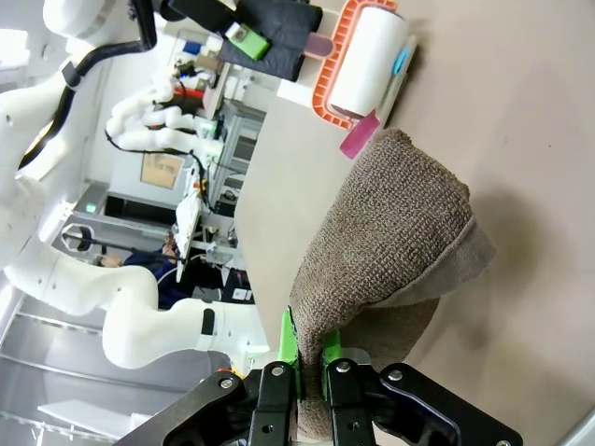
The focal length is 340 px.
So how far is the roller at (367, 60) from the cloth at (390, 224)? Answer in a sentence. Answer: Between the roller at (367, 60) and the cloth at (390, 224), the distance is 21.9 cm.
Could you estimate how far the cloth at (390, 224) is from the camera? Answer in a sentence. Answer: The cloth at (390, 224) has a depth from the camera of 11.4 cm.
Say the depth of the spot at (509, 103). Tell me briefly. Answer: The depth of the spot at (509, 103) is 19.1 cm.
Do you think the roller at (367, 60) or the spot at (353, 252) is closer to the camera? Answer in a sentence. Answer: Out of the roller at (367, 60) and the spot at (353, 252), closest to the camera is the spot at (353, 252).
